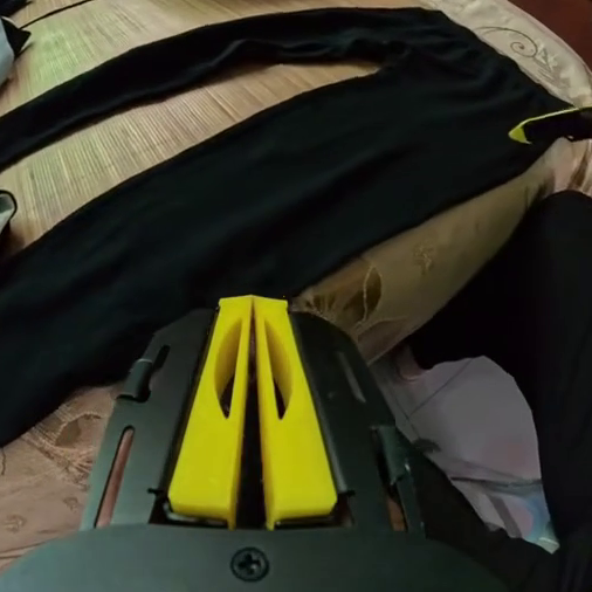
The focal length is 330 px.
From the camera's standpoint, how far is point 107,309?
0.209 meters

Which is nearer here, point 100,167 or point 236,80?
point 100,167

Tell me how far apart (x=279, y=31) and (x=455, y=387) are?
92.3 cm

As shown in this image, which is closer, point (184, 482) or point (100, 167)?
point (184, 482)

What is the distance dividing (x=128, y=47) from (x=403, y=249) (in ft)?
1.577

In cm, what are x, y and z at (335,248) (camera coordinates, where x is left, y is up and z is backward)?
(-3.2, 3.8, -26.3)

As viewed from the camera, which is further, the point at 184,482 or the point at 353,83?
the point at 353,83

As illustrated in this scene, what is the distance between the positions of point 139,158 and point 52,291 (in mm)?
156

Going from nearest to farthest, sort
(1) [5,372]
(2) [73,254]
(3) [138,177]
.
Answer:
(1) [5,372] → (2) [73,254] → (3) [138,177]

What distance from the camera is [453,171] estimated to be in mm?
320

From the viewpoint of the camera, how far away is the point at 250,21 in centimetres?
37.7

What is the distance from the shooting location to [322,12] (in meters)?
0.431

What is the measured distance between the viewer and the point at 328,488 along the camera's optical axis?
0.064 m

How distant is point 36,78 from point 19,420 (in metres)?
0.487

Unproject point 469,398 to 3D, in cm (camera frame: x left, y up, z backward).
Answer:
(-50.8, -28.6, -86.7)

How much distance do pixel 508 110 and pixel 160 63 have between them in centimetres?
49.6

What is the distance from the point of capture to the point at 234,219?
25.5 cm

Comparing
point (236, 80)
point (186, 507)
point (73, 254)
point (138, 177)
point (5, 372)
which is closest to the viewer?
point (186, 507)

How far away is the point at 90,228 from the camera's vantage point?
0.768 ft

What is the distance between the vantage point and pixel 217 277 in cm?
23.3

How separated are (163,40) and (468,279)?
1.644 ft

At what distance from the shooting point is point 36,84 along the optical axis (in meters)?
0.327

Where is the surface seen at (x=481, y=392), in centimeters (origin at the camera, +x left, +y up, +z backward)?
(-55.3, -27.4, -87.8)
